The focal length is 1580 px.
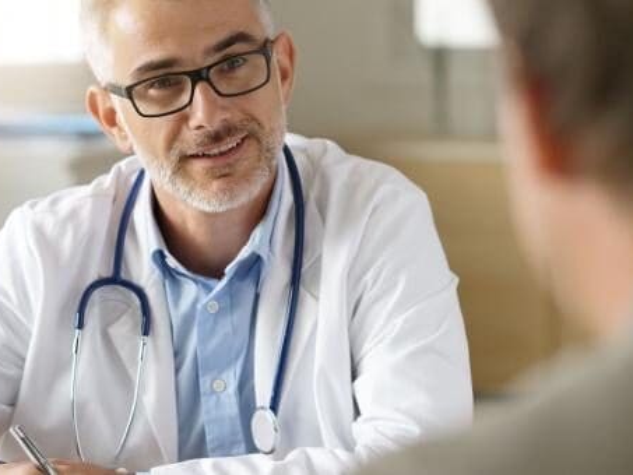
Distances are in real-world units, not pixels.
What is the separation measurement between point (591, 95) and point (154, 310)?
141 cm

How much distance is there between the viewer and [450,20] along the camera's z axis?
459 centimetres

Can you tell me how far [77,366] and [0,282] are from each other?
153 mm

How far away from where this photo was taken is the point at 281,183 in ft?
6.68

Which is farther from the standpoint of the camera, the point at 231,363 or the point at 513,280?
the point at 513,280

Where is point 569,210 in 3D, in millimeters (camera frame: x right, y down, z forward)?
(109, -12, 680)

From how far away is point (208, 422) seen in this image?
1.94 meters

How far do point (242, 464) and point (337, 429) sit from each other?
172 millimetres

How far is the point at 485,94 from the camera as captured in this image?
4443 mm

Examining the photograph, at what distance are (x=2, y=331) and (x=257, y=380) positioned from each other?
34 cm

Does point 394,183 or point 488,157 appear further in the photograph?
point 488,157

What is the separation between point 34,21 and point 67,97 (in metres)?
0.21

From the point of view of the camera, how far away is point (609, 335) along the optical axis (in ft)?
2.31

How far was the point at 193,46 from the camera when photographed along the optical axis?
6.44 feet

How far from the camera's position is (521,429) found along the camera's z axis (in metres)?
0.61

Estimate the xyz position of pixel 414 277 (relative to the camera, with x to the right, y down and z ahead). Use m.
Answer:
(0.12, 0.05, 1.95)

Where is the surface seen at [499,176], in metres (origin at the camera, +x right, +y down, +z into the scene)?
(0.47, -0.16, 4.05)

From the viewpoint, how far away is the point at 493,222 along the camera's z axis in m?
4.06

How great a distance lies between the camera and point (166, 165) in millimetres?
2019

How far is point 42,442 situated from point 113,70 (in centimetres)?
48

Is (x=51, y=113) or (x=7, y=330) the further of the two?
(x=51, y=113)
